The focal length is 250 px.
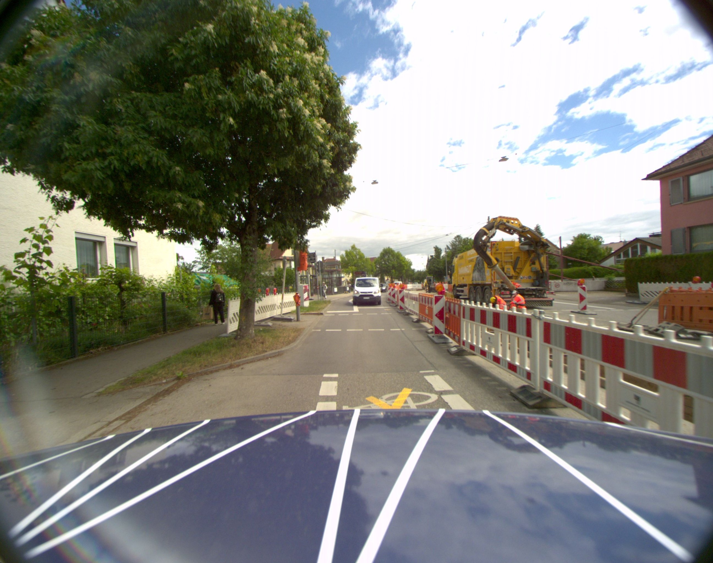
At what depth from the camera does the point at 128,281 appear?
7899 mm

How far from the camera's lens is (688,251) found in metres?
14.0

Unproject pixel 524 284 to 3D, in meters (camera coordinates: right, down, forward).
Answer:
(8.76, -0.01, 13.19)

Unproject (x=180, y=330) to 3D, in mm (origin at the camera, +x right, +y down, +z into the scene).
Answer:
(-6255, 1614, 8832)

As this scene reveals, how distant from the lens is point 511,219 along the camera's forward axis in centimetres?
1161

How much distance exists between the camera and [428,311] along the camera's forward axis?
318 inches

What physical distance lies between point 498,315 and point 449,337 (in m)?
7.26

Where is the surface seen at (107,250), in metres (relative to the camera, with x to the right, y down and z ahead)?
(-9.33, -1.26, 9.33)

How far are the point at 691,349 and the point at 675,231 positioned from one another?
14323mm

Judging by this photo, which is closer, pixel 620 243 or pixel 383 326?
pixel 383 326

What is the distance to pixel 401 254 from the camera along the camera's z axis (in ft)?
217

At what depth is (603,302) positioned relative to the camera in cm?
1631

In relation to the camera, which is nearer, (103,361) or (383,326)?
(103,361)

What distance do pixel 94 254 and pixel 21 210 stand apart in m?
2.28

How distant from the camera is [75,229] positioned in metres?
8.30

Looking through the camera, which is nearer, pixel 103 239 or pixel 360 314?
pixel 103 239

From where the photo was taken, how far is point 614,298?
62.5ft

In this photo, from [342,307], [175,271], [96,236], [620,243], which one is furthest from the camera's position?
[620,243]

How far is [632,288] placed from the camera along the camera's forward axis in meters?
15.5

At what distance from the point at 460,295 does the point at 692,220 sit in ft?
41.8

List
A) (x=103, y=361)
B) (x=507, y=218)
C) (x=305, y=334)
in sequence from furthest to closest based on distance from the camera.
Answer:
(x=507, y=218) → (x=305, y=334) → (x=103, y=361)

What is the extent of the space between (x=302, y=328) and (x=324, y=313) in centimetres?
369

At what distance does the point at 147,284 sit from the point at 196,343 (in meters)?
3.86
